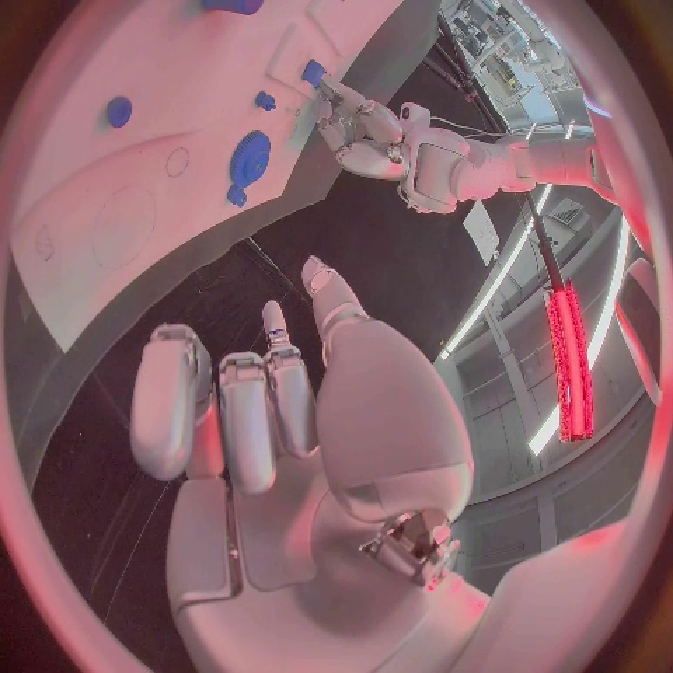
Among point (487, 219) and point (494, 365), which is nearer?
point (487, 219)

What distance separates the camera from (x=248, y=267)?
762 millimetres

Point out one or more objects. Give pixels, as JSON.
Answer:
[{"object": "peg", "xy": [313, 72]}]

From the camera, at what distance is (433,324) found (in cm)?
109.6

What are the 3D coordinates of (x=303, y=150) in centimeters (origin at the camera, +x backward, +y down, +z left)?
(-29.5, -28.5, 5.2)

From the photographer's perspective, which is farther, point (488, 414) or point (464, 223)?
point (488, 414)

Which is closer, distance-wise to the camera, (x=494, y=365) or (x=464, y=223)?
(x=464, y=223)

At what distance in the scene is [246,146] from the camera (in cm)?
15.7

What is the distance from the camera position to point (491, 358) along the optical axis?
233.2 cm

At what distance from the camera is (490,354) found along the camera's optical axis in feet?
7.748

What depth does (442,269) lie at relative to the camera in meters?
1.004

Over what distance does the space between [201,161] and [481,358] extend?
3.455 metres

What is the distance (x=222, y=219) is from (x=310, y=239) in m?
0.747

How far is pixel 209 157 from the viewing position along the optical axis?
13.3cm

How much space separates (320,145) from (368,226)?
64.2cm

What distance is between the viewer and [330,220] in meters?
0.905

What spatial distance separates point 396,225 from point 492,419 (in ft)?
9.499

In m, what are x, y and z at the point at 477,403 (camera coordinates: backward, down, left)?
(-2.456, 0.877, -2.385)
